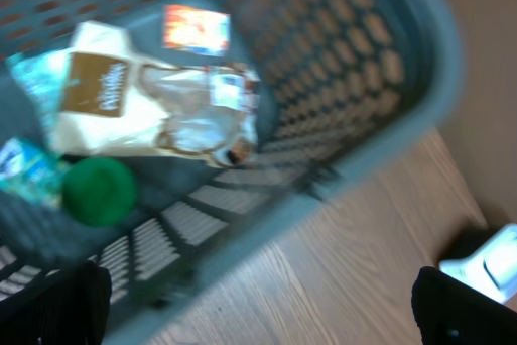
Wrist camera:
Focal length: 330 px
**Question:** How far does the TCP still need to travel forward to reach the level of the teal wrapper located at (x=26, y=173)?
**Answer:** Roughly 22.4 centimeters ahead of the tips.

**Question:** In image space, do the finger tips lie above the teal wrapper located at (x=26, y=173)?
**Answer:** No.

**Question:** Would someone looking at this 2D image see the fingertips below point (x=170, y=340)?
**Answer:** No.

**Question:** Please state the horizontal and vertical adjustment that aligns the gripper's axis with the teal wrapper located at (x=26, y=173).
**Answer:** You'd move 24.0 centimeters left and 8.3 centimeters down.

